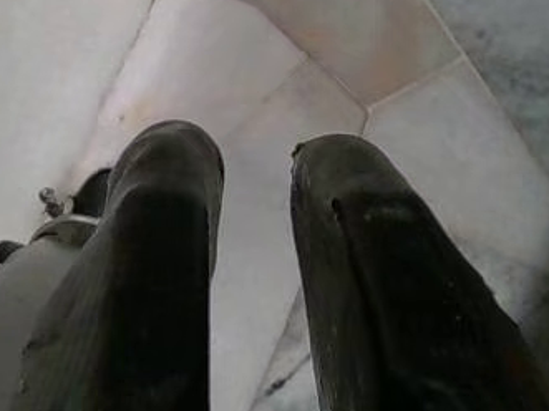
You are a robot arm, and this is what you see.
pixel (111, 91) z-depth: 61 cm
pixel (518, 159) vs pixel (329, 204) closest: Pixel (329, 204)
depth at pixel (143, 158): 8 cm
line length pixel (143, 158) to pixel (375, 106): 60 cm
distance from pixel (17, 203) to pixel (329, 204): 59 cm
depth at pixel (465, 131): 68 cm
